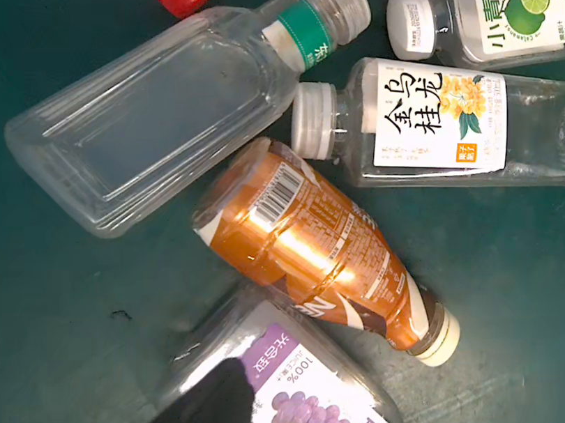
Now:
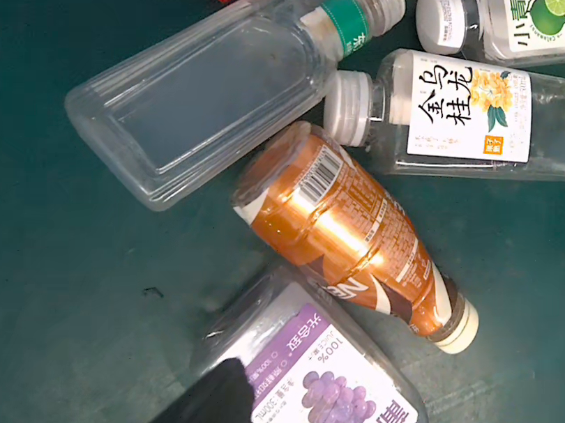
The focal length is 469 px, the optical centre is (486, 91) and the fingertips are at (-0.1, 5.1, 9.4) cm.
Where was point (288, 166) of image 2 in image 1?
[243, 186]
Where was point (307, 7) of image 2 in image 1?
[264, 20]
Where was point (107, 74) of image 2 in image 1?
[50, 101]
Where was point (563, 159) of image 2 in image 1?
[546, 162]
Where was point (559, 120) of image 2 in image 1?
[541, 121]
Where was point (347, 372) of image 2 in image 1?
[318, 392]
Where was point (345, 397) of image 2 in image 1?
[317, 417]
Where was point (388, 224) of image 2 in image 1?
[354, 240]
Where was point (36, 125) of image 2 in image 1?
out of view
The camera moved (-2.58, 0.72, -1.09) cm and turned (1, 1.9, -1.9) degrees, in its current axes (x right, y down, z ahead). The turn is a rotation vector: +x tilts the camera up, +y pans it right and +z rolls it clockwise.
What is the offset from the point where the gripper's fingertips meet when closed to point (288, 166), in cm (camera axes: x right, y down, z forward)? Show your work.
Match in image 1: (243, 186)
Lens distortion: small
With the camera's turn undone = (243, 186) rotated by (-1, -1.9, 1.9) degrees = (219, 188)
Parallax in x = 219 - 288 = -69 px
Pixels from centre = 219 - 486 = -267 px
Depth = (focal length * move right - pixels from centre * move ahead) / parallax = (469 * (-2.58) - (-267) * (-1.09)) / (-69) = (-1210.02 - 291.03) / (-69) = -1501.05 / (-69) = 21.8 cm
Right of the camera: about -9.1 cm
Down from the camera: about 3.2 cm
From the fingertips = (right, down, depth) - fingertips = (-9.1, 3.2, 21.8) - (-0.1, 5.1, 9.4) = (-9.0, -1.9, 12.4) cm
Is that point where the fingertips would close? no
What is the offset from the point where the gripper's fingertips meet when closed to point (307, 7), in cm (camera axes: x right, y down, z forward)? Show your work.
Match in image 1: (264, 20)
Lens distortion: small
With the camera's turn undone = (264, 20) rotated by (-1, -1.9, 1.9) degrees = (248, 20)
Parallax in x = 248 - 307 = -59 px
Pixels from centre = 248 - 486 = -238 px
Depth = (focal length * move right - pixels from centre * move ahead) / parallax = (469 * (-2.58) - (-238) * (-1.09)) / (-59) = (-1210.02 - 259.42) / (-59) = -1469.44 / (-59) = 24.9 cm
Right of the camera: about -9.5 cm
Down from the camera: about -4.2 cm
From the fingertips = (right, down, depth) - fingertips = (-9.5, -4.2, 24.9) - (-0.1, 5.1, 9.4) = (-9.4, -9.3, 15.5) cm
Is that point where the fingertips would close? no
